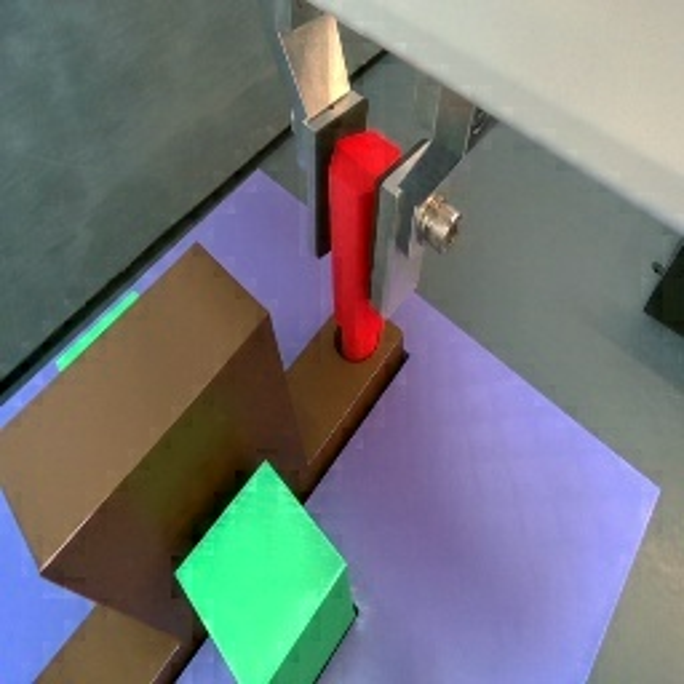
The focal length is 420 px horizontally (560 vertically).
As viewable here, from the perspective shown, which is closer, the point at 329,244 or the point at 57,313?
the point at 329,244

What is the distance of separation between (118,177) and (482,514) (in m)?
0.281

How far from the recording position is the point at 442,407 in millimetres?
174

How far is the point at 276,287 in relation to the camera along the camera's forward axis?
210 mm

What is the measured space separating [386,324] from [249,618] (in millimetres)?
111

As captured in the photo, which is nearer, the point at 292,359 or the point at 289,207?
the point at 292,359

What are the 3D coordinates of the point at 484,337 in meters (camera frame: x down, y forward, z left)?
(-0.003, 0.251, -0.091)

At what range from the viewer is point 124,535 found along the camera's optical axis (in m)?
0.090

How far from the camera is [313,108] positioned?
0.125 m

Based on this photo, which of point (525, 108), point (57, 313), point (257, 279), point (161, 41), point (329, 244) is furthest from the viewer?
point (161, 41)

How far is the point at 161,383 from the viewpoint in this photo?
93 mm

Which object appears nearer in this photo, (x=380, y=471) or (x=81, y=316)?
(x=380, y=471)

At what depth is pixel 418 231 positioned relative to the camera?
0.379 feet

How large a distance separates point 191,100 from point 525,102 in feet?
0.988

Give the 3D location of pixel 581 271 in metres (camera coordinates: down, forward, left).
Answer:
(-0.036, 0.268, -0.159)

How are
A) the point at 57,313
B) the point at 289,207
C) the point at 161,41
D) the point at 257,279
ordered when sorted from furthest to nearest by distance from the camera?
the point at 161,41, the point at 57,313, the point at 289,207, the point at 257,279

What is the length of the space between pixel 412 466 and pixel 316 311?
0.238 ft

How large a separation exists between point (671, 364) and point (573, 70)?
0.237 metres

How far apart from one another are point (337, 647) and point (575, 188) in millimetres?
288

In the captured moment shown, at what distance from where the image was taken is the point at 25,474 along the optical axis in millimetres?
86

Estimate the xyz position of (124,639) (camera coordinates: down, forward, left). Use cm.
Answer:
(7.1, 13.3, 6.7)

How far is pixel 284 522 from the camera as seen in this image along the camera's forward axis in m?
0.104

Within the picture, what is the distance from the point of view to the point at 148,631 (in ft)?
0.437
